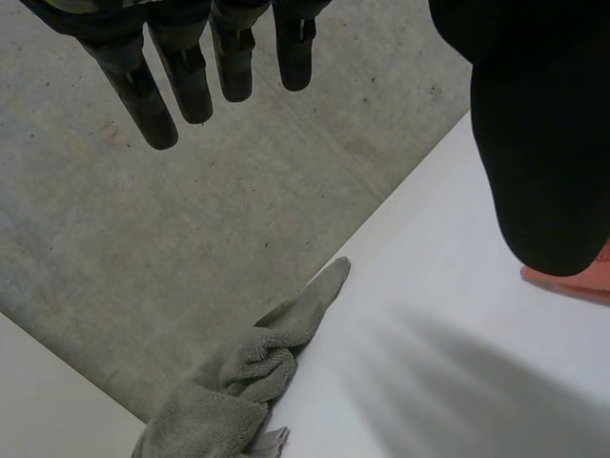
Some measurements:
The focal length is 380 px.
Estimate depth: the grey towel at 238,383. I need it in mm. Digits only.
399
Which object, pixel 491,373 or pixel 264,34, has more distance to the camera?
pixel 264,34
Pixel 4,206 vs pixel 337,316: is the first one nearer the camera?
no
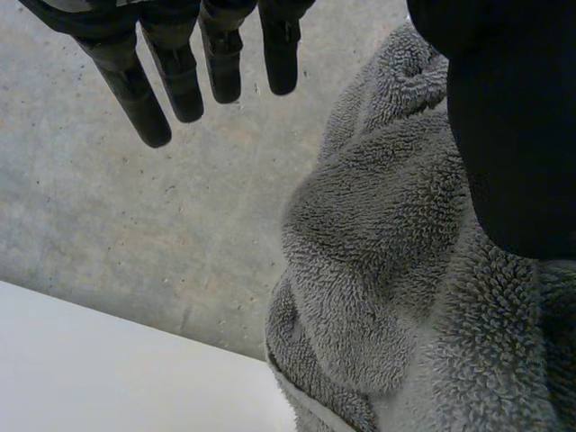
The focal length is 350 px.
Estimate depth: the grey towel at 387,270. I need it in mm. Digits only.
131
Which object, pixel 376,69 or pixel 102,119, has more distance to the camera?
pixel 102,119
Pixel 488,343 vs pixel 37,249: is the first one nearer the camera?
yes
